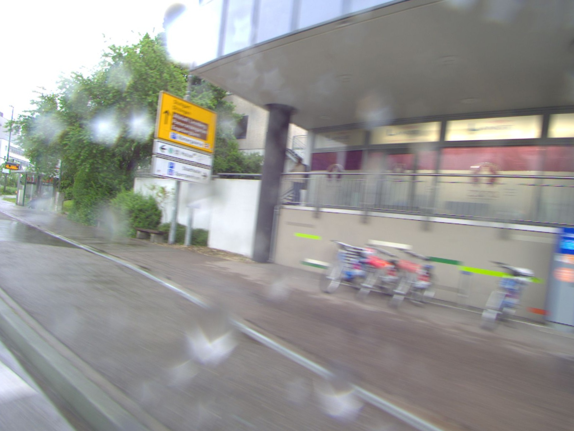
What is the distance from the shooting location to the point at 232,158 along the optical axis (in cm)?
2387

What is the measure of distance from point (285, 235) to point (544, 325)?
698 centimetres

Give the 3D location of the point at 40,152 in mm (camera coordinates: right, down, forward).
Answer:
(-12190, -2994, 17712)

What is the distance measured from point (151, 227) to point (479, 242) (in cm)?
1358

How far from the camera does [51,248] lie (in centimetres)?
951

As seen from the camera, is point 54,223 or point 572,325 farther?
point 54,223

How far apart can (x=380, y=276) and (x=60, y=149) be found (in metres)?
18.3

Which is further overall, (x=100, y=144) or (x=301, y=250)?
(x=100, y=144)

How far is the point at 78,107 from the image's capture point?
18.1m

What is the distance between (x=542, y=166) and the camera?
9120 mm

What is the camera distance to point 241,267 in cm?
1036

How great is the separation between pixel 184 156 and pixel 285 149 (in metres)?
3.92

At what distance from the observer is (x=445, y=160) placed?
413 inches

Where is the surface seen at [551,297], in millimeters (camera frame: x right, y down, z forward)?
(5298, 1586, 7012)

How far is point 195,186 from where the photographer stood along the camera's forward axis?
13610 mm

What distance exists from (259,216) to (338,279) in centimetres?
463

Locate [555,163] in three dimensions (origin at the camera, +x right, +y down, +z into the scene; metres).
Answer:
(6.80, -1.25, 8.95)

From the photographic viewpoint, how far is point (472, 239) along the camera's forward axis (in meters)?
7.92

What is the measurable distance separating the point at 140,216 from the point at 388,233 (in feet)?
37.8

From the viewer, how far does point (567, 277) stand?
21.1 ft

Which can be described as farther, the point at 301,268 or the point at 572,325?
the point at 301,268

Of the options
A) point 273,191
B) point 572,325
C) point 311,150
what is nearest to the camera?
point 572,325

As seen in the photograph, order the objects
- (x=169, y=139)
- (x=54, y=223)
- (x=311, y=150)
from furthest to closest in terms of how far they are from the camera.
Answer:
(x=54, y=223), (x=311, y=150), (x=169, y=139)
